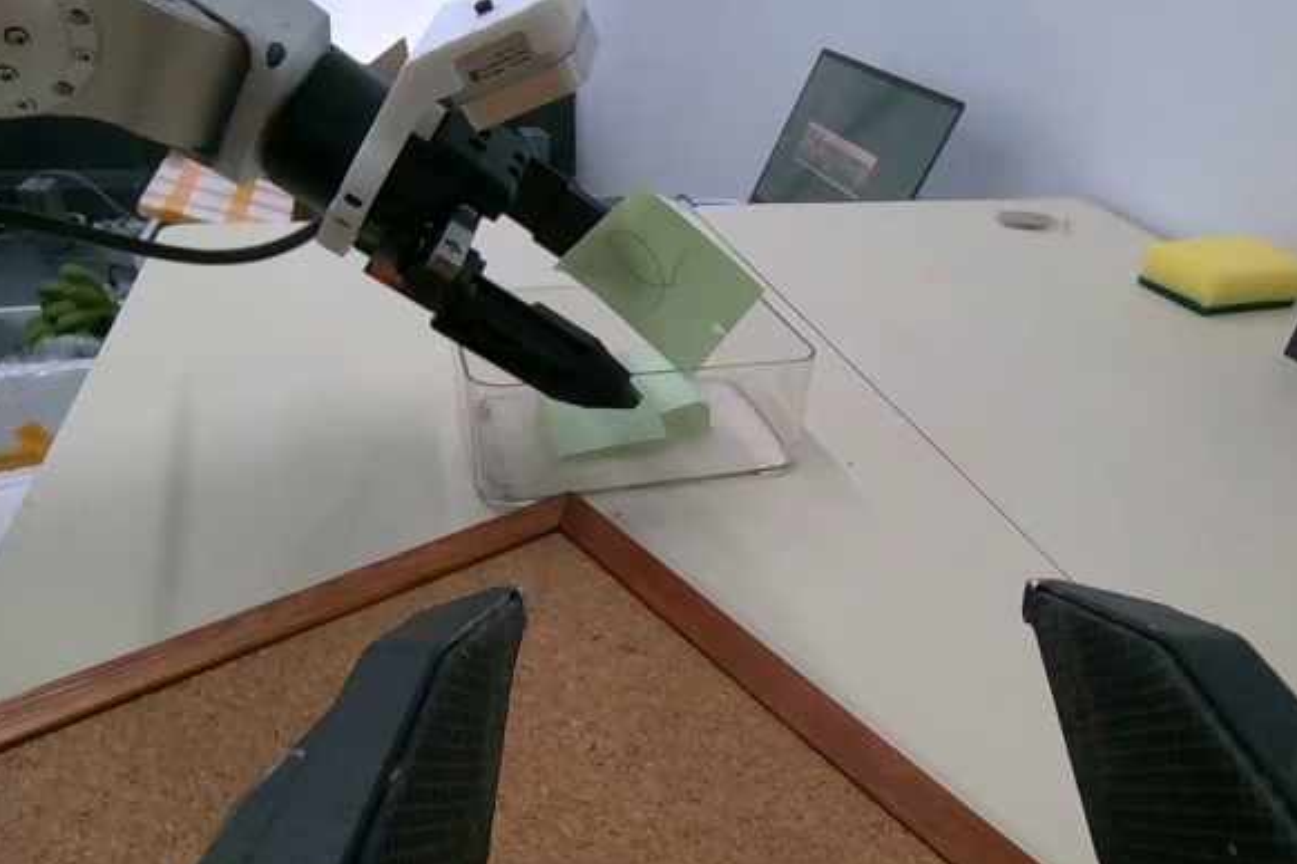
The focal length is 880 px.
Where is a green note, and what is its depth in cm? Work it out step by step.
Location: (648, 264)
Edge pixels: (600, 224), (727, 333)
Size in pixels = sqrt((727 - 600)**2 + (333 - 224)**2) = 167 px
True size ~ 6.5 cm
Distance = focal length * true size / size in pixels = 880 * 6.5 / 167 = 34.3 cm
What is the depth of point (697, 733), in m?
0.262
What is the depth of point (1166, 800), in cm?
7.4
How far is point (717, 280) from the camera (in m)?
0.348
